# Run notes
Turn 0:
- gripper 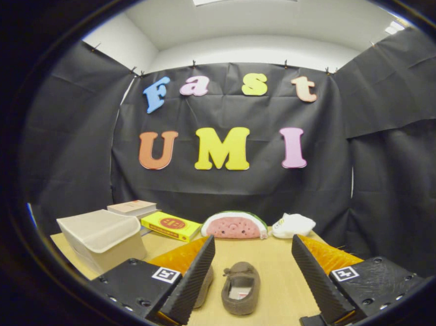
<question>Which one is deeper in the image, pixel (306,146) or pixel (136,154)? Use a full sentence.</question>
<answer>Of the two, pixel (136,154) and pixel (306,146), the farther is pixel (136,154).</answer>
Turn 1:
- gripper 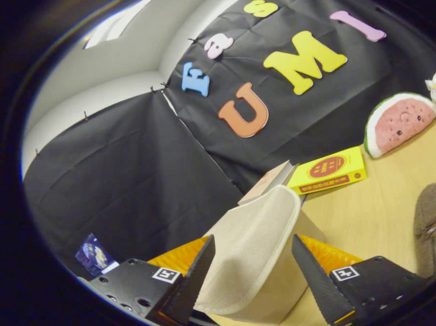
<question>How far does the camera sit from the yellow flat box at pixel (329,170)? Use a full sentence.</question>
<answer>The yellow flat box at pixel (329,170) sits 38.0 centimetres from the camera.</answer>
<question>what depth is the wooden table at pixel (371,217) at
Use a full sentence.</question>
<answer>The range from the camera to the wooden table at pixel (371,217) is 17.3 centimetres.</answer>
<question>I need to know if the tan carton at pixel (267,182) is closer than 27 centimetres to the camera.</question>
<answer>No.</answer>
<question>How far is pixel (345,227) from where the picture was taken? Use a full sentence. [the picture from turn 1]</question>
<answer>The image puts pixel (345,227) at a depth of 21.5 centimetres.</answer>
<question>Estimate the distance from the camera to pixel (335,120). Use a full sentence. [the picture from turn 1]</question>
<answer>Pixel (335,120) sits 55.6 centimetres from the camera.</answer>
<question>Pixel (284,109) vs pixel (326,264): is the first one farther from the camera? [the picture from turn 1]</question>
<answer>Yes.</answer>
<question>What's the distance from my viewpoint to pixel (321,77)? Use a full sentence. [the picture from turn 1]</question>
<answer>From the look of it, pixel (321,77) is 51.4 centimetres from the camera.</answer>
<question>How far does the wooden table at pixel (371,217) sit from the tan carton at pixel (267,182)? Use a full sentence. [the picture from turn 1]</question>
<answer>From the tan carton at pixel (267,182) to the wooden table at pixel (371,217) it is 43.1 centimetres.</answer>
